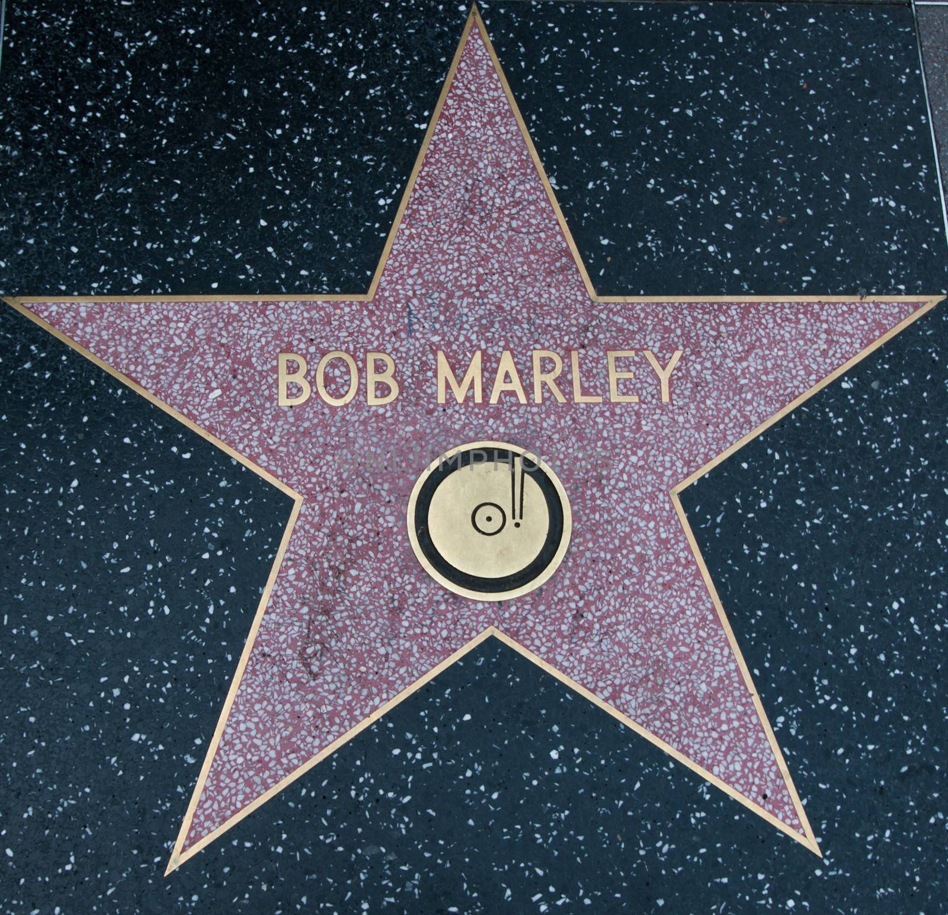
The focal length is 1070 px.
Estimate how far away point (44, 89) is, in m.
0.984
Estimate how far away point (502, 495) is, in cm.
94.0
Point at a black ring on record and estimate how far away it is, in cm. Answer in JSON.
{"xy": [481, 579], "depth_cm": 92.9}
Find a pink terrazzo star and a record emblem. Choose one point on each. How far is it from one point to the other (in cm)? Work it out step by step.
Pink terrazzo star: pixel (380, 453), depth ≈ 94.7 cm
Record emblem: pixel (489, 520), depth ≈ 93.5 cm
Gap in the image plane ≈ 11.3 cm
Depth gap = 94.7 − 93.5 = 1.2 cm
Total distance = √(gap in the image plane² + depth gap²) = √(11.3² + 1.2²) = 11.4 cm
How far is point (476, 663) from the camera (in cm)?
92.9
